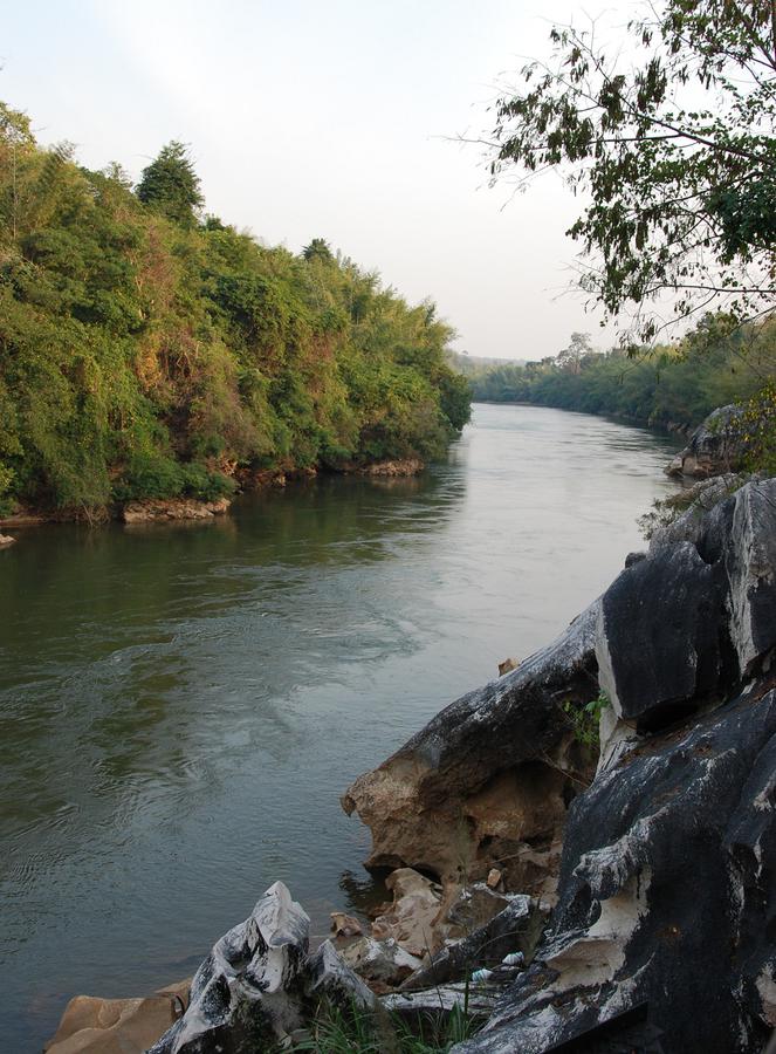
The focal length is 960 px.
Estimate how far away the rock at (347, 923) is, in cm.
741.4
